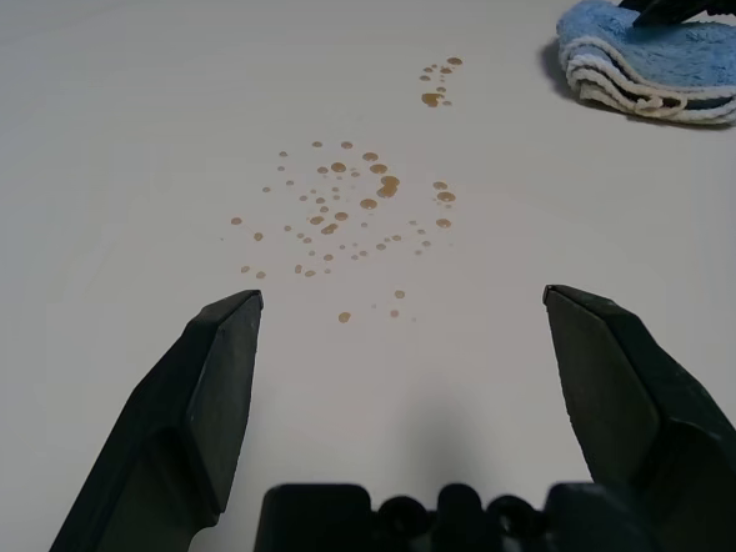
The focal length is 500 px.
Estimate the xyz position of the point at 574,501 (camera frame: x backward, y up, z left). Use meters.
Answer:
(-0.059, -0.028, -0.025)

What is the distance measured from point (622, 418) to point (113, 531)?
0.273ft

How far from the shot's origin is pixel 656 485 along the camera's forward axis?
0.081 meters

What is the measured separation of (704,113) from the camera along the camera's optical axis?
353 millimetres

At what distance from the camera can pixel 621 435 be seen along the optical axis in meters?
0.087

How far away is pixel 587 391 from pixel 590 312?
1.6cm

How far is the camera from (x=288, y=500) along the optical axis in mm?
61

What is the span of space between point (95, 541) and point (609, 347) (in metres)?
0.089

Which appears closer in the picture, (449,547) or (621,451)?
(449,547)

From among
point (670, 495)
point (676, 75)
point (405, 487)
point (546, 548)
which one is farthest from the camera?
point (676, 75)

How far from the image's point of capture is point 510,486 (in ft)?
0.574

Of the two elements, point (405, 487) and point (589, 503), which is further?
point (405, 487)

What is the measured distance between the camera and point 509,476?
177 mm

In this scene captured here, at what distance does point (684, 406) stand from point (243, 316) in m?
0.085

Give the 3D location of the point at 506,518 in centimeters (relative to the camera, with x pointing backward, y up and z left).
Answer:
(-6.0, -3.0, -1.7)

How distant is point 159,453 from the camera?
0.252 ft

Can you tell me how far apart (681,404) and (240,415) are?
8.2 centimetres

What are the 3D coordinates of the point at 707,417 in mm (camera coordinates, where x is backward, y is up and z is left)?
(-75, -22, -53)

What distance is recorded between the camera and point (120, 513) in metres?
0.067

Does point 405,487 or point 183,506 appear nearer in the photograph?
point 183,506

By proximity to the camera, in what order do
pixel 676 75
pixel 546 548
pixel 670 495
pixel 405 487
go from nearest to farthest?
pixel 546 548
pixel 670 495
pixel 405 487
pixel 676 75

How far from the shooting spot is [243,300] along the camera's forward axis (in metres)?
0.112
